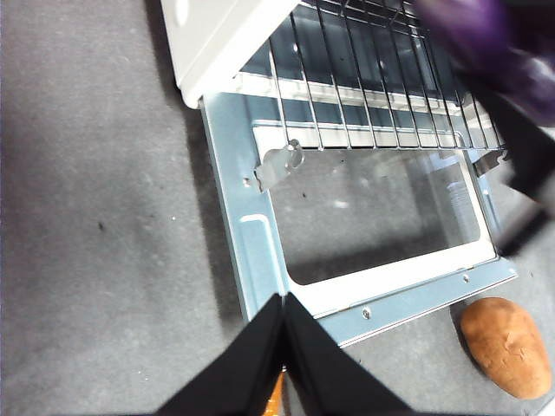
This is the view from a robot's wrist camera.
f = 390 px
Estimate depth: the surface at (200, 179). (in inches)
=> 10.3
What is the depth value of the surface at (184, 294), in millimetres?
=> 235
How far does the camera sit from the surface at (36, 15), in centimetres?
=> 22.9
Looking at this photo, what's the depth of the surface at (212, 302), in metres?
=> 0.243
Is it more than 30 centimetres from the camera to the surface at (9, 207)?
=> No
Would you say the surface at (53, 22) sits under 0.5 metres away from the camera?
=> Yes
